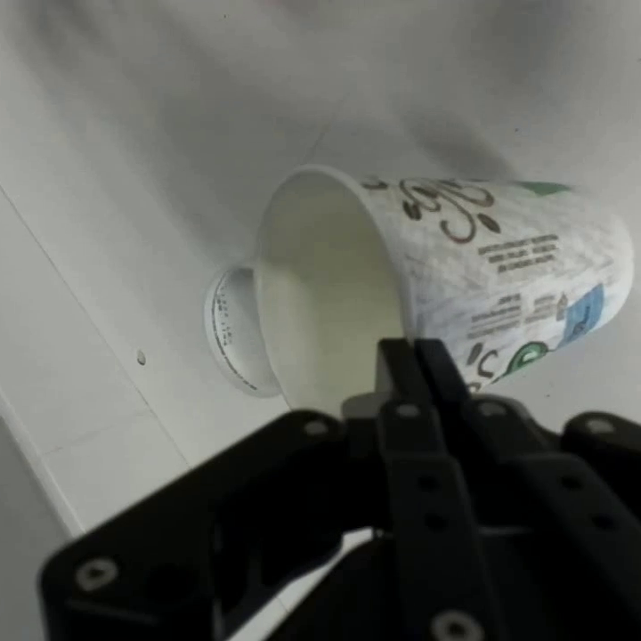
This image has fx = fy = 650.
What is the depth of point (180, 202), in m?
0.463
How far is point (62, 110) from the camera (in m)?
0.531
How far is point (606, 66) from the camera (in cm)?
26.4
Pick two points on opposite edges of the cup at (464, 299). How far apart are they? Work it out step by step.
Physical span ≈ 16.3 cm
Opposite edges: (215, 282), (617, 311)
Span in pixels = sqrt((617 - 215)^2 + (311 - 282)^2) = 403 px
